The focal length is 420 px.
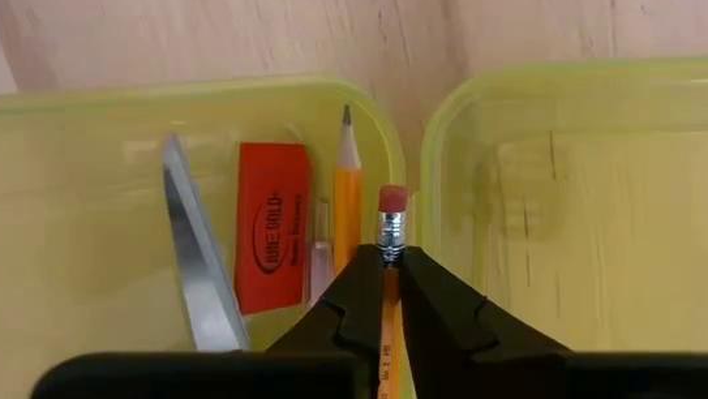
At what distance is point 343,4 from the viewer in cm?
13.7

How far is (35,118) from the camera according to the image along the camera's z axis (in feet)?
0.484

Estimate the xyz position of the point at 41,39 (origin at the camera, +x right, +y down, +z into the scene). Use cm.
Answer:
(-10.8, -5.5, 14.3)

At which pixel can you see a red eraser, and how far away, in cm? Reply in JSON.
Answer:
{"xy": [271, 226], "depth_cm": 13.2}

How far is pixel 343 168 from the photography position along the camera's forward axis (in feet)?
0.403

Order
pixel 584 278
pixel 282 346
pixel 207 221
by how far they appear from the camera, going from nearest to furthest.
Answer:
pixel 282 346
pixel 207 221
pixel 584 278

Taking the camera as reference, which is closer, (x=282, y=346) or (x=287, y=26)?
(x=282, y=346)

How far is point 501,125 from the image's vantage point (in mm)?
143

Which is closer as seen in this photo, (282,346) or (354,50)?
(282,346)

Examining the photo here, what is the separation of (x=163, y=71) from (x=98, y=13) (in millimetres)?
28

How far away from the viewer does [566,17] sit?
0.134m

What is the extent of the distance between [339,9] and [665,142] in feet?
0.393

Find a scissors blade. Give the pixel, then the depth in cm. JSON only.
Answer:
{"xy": [194, 260], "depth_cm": 13.3}

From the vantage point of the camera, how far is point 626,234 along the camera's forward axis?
15.7cm

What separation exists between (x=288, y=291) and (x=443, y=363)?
0.077 m

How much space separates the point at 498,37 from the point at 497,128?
0.098 ft

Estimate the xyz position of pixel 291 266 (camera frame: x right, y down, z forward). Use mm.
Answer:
(-20, 21, 135)

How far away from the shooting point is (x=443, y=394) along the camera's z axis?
7.0 centimetres

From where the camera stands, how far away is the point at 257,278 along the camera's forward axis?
0.135 meters

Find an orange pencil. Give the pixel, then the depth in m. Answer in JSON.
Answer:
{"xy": [391, 235], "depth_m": 0.102}
